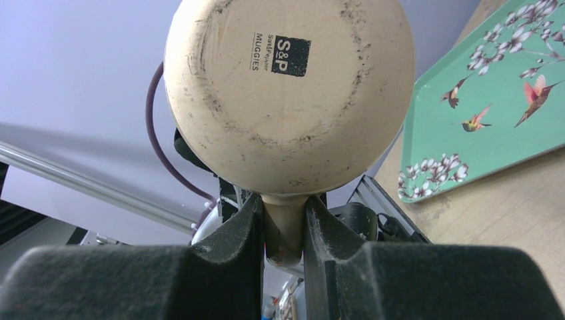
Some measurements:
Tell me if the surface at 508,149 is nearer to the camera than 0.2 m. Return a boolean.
False
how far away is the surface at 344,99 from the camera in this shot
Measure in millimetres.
84 mm.
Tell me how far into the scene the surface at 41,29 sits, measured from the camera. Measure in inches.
22.4 in.
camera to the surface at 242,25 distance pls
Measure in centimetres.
8.3 cm.
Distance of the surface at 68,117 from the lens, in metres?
0.639 m.
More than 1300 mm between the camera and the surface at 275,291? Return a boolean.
False
